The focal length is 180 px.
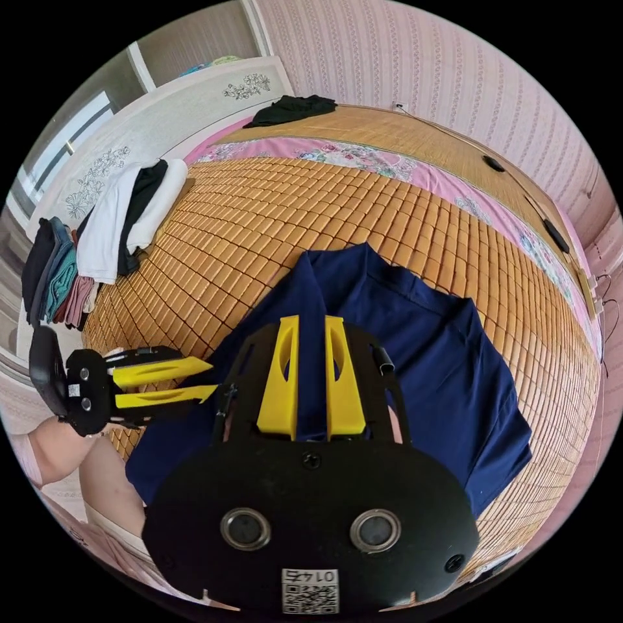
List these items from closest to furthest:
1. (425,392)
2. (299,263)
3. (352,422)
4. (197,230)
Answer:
1. (352,422)
2. (425,392)
3. (299,263)
4. (197,230)

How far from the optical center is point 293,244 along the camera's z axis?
9.76 inches

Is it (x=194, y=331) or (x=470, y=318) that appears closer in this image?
(x=470, y=318)

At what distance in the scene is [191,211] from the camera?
32.4 centimetres

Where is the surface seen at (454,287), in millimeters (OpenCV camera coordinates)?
(187, -41, 194)

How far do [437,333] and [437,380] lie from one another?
5.2 centimetres

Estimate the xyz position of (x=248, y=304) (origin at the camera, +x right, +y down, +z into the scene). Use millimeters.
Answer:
(-81, -17, 225)

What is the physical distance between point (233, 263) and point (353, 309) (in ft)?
0.61

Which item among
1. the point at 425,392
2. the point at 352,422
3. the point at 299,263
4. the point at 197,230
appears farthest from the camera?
the point at 197,230

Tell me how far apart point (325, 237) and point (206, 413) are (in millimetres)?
278

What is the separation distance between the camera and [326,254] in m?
0.22

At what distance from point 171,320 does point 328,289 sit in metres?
0.24

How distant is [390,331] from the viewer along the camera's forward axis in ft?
0.61

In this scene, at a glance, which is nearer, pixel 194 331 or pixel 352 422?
pixel 352 422

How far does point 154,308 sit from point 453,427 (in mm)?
460

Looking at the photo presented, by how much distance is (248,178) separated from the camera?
338 millimetres

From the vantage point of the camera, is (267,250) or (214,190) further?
(214,190)

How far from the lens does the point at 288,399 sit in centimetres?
6.7

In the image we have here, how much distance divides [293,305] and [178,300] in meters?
0.19

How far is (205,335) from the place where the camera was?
0.22 meters

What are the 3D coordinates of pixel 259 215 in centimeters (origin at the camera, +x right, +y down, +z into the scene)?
(-9.1, -17.9, 28.2)

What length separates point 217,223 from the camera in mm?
289

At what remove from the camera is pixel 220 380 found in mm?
192
